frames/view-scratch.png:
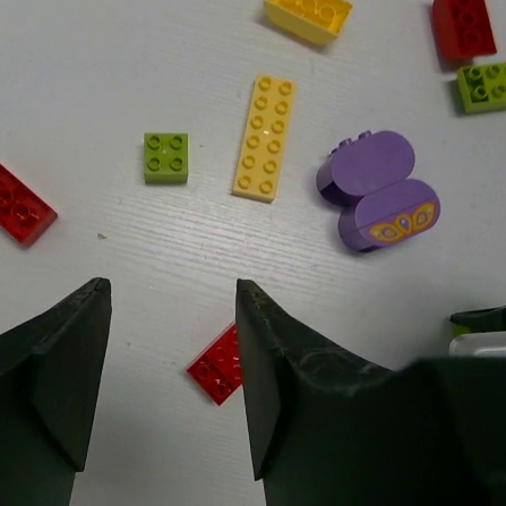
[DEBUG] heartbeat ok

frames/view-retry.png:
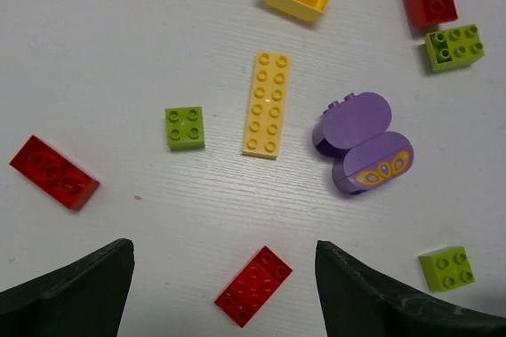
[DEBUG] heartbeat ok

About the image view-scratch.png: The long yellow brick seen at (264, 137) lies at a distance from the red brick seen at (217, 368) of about 6.7 in.
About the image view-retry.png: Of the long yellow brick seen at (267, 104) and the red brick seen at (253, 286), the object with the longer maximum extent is the long yellow brick.
